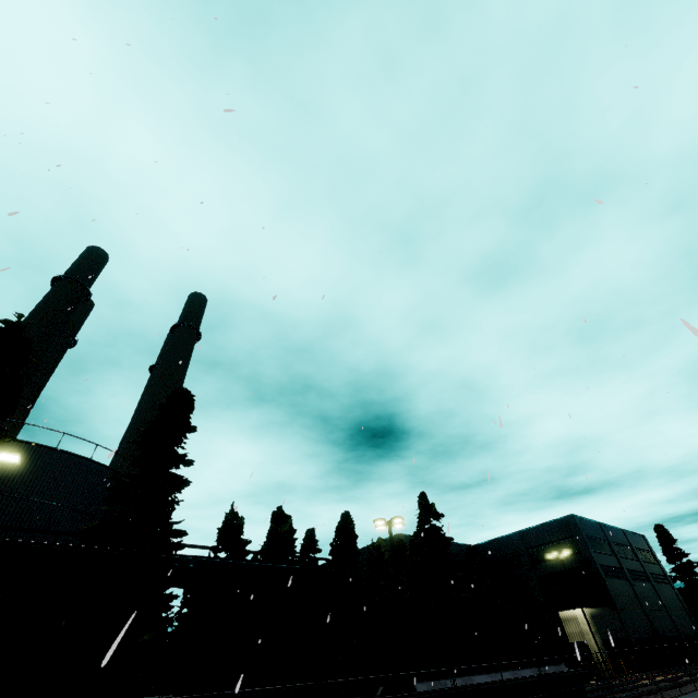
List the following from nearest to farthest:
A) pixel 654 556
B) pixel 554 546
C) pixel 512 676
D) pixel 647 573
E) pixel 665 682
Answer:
pixel 512 676, pixel 665 682, pixel 554 546, pixel 647 573, pixel 654 556

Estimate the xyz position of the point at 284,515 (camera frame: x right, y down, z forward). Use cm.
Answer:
(-764, 1958, 4109)

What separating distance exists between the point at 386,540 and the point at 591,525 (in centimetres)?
2807

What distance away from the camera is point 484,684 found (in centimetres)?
1352

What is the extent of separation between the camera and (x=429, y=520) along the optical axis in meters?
32.6

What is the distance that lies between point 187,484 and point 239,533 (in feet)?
76.4

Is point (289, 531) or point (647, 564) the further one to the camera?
point (647, 564)

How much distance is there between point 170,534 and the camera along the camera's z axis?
19.5m

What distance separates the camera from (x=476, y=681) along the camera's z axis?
13.5 meters

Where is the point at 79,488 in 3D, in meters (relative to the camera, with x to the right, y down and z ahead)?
(-16.93, 8.72, 21.89)

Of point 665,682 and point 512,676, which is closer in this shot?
point 512,676

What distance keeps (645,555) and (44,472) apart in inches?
2967

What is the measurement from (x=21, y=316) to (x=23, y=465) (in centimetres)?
870

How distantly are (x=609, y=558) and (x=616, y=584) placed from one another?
3155mm

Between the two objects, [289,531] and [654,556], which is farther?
[654,556]

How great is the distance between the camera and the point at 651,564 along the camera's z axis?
173ft

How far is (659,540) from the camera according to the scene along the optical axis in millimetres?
68812

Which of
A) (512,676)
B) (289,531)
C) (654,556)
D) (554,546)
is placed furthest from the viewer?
(654,556)

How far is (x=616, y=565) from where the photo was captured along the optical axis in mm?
45312

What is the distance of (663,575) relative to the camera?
53156mm

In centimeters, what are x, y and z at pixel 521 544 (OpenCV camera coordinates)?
(2419, 2740, 4884)

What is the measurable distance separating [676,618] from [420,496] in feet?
148

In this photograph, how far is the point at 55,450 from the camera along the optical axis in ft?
71.2
